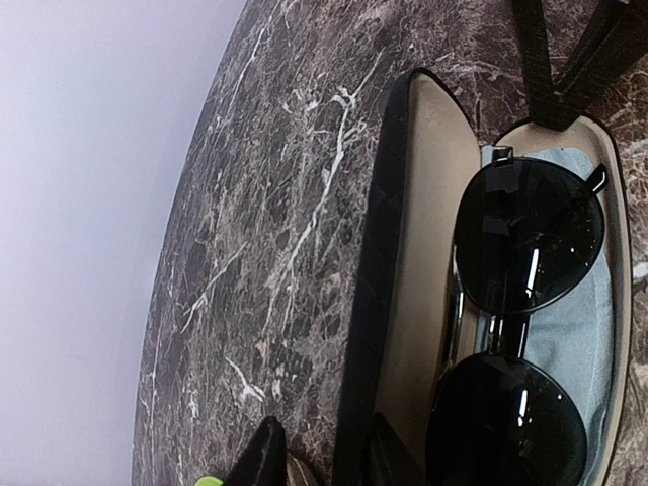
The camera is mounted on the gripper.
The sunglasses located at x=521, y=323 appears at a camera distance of 11 centimetres.
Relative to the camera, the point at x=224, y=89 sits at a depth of 46 centimetres.
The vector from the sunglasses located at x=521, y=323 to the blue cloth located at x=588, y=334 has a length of 3 centimetres.
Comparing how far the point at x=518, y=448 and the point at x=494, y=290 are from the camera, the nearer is the point at x=518, y=448.
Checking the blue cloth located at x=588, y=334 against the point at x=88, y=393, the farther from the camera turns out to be the point at x=88, y=393.
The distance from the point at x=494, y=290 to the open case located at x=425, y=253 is 4 centimetres.
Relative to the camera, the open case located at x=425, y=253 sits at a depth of 11 centimetres.
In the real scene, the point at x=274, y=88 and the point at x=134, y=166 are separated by 30 centimetres, point to point.
